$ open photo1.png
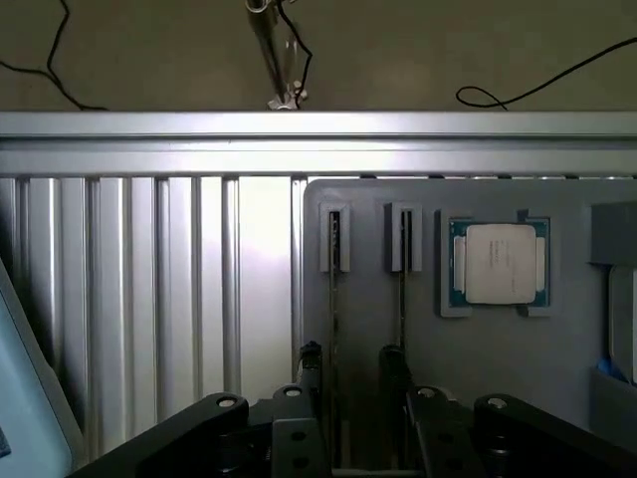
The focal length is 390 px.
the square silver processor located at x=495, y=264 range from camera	8.0 in
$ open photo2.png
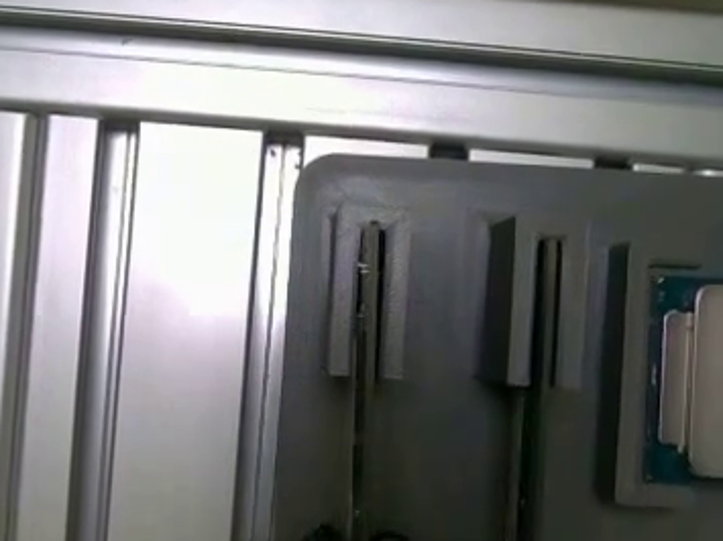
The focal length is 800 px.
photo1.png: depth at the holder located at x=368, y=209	8.6 in
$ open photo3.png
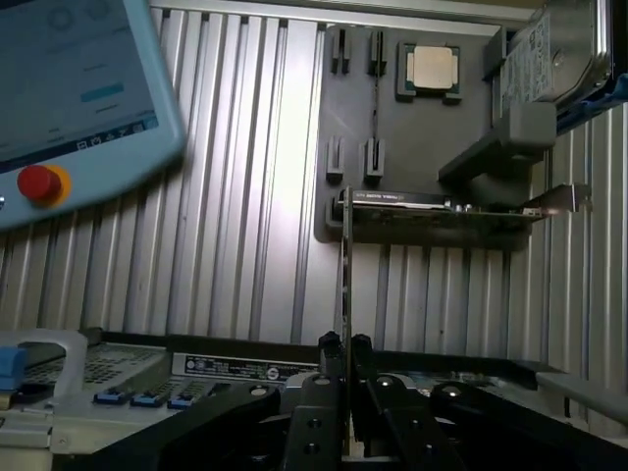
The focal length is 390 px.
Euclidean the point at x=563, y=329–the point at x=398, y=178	8.5 in
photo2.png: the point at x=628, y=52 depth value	7.9 in
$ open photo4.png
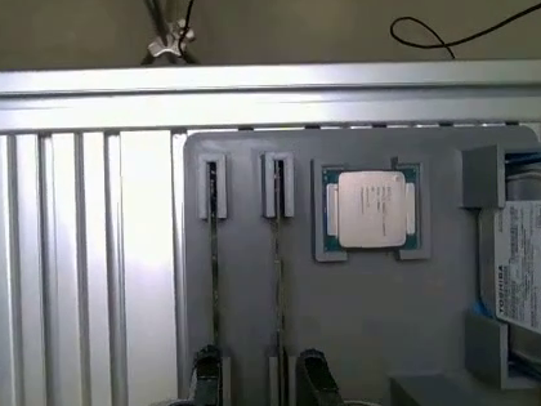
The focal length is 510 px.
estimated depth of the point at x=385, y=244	11.3 in
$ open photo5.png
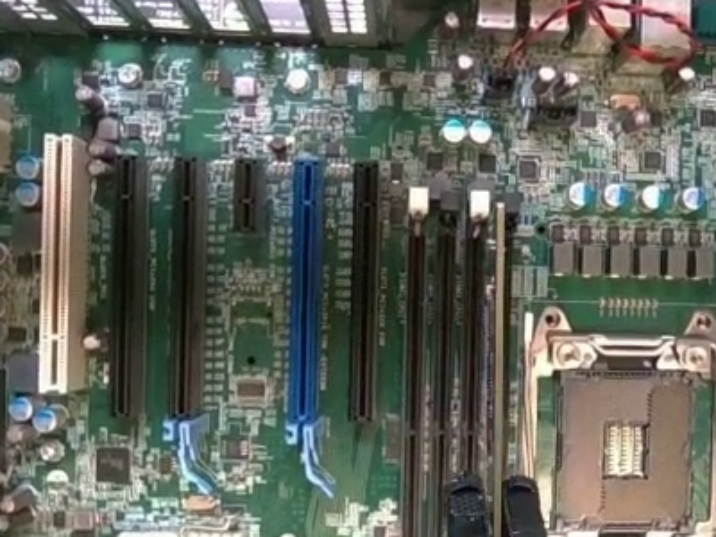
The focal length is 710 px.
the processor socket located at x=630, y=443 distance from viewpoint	9.6 in
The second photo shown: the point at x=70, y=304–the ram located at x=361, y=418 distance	2.9 in
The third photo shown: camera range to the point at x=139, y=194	14.7 in
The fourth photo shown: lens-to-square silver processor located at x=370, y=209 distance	11.2 in
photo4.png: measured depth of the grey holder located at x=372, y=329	11.7 in
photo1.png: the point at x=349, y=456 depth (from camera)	8.5 in
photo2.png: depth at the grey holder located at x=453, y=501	7.1 in
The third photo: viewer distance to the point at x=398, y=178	14.4 in
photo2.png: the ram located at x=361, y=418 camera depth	7.0 in
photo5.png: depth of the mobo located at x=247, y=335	10.0 in
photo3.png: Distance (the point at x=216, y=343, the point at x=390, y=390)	10.6 in
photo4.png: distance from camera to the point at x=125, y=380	11.5 in
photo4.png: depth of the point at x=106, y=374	11.4 in
